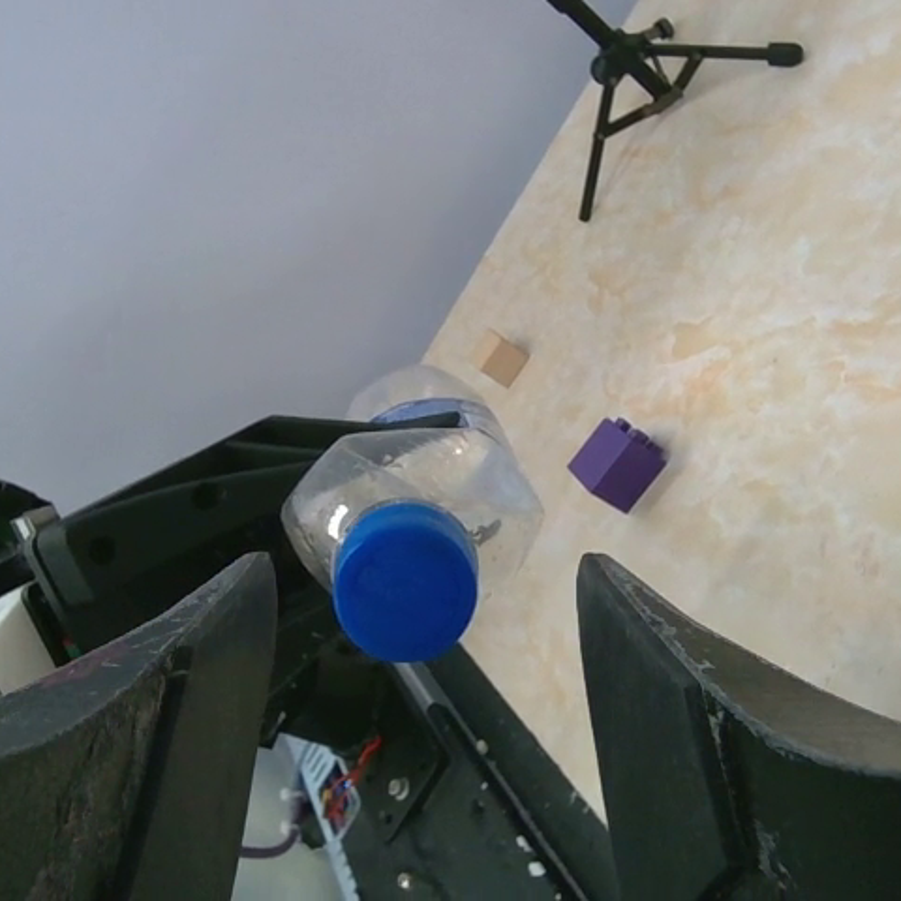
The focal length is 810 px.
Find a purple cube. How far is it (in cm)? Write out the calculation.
Pixel: (616, 464)
Endpoints: (587, 439), (648, 487)
Span in pixels = sqrt((648 - 587)^2 + (487 - 439)^2) = 78 px
True span: about 4.4 cm
Depth = focal length * true span / span in pixels = 810 * 4.4 / 78 = 45.7 cm
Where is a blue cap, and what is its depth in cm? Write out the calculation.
Pixel: (406, 552)
Endpoints: (405, 502), (405, 661)
Span in pixels = 661 - 502 = 159 px
True span: about 3.2 cm
Depth = focal length * true span / span in pixels = 810 * 3.2 / 159 = 16.3 cm
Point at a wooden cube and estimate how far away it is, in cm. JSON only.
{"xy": [500, 357], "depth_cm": 62.5}
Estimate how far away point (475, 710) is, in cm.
50.4
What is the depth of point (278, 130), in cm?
72.3
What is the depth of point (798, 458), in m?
0.40
